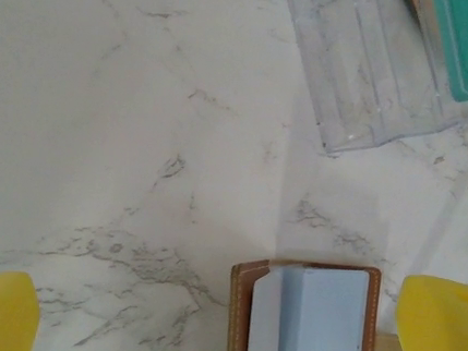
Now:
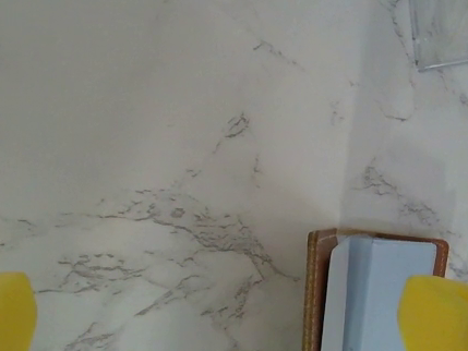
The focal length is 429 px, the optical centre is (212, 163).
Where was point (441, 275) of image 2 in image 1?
[375, 300]
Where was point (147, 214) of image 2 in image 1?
[87, 250]
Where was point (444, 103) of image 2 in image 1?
[374, 140]
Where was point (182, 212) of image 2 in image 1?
[120, 247]
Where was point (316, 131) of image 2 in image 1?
[250, 169]
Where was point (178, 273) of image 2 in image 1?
[116, 304]
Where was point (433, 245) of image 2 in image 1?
[365, 273]
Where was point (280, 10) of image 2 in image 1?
[214, 61]
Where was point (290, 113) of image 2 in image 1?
[225, 154]
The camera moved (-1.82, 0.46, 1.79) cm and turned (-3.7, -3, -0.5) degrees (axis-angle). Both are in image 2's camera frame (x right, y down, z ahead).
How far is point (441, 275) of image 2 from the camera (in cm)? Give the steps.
Same point in image 1: (375, 300)
Lens distortion: small
Without the rotation = (375, 300) rotated by (3.7, 3, 0.5) degrees = (397, 274)
Parallax in x = 397 − 441 = -44 px
Pixels from centre = 397 − 212 = 185 px
Depth = (focal length × move right − pixels from centre × move ahead) ÷ parallax = (429 × (-1.82) − 185 × 1.79) ÷ (-44) = (-780.78 − 331.15) ÷ (-44) = -1111.93 ÷ (-44) = 25.3 cm
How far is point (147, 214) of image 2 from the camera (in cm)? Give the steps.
Same point in image 1: (87, 250)
Lens distortion: small
Without the rotation = (87, 250) rotated by (3.7, 3, 0.5) degrees = (112, 220)
Parallax in x = 112 − 147 = -35 px
Pixels from centre = 112 − 212 = -100 px
Depth = (focal length × move right − pixels from centre × move ahead) ÷ parallax = (429 × (-1.82) − (-100) × 1.79) ÷ (-35) = (-780.78 − (-179)) ÷ (-35) = -601.78 ÷ (-35) = 17.2 cm
